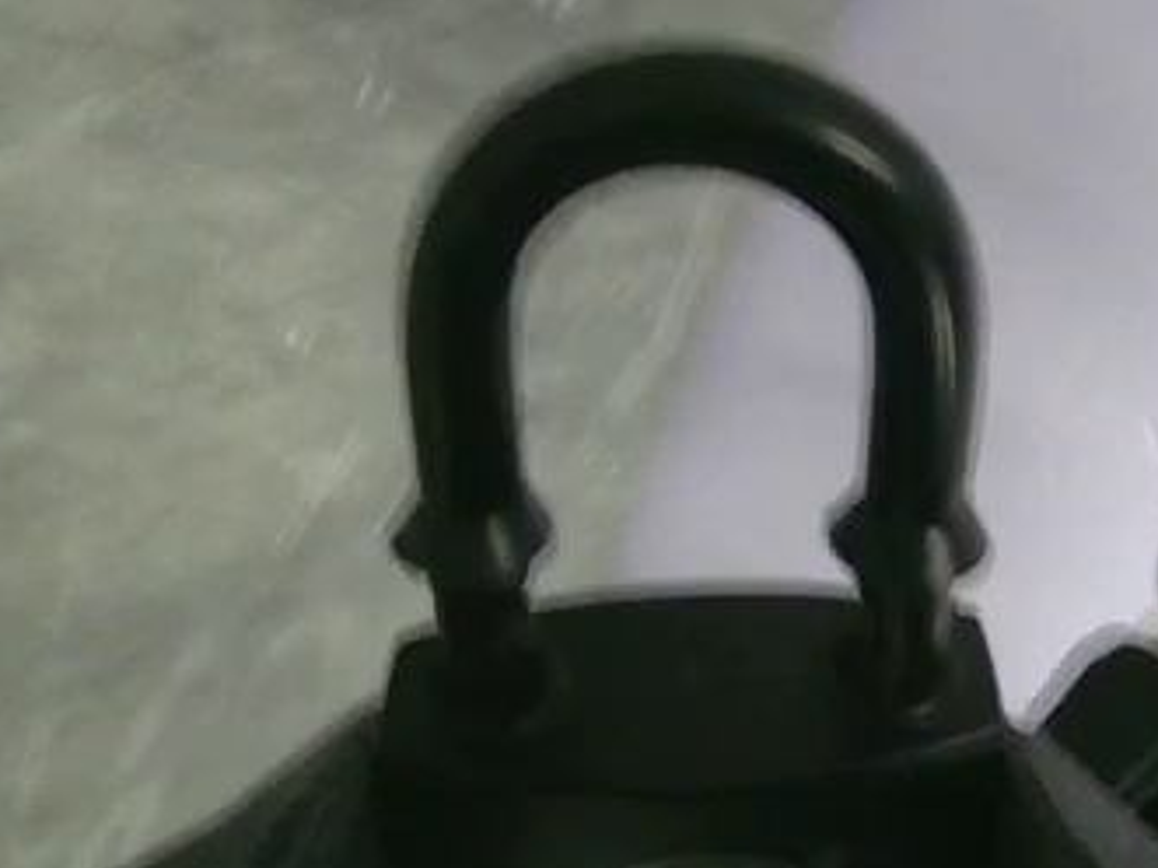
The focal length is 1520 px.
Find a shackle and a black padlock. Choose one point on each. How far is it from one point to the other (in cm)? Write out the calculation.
Shackle: at (711, 110), depth ≈ 9.6 cm
Black padlock: at (690, 768), depth ≈ 11.9 cm
Difference in the image plane ≈ 4.5 cm
Depth difference = 11.9 - 9.6 = 2.3 cm
Distance = sqrt(difference in the image plane^2 + depth difference^2) = sqrt(4.5^2 + 2.3^2) = 5.1 cm
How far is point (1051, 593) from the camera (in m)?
0.661
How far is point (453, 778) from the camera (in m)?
0.119
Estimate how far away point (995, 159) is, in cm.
64.5
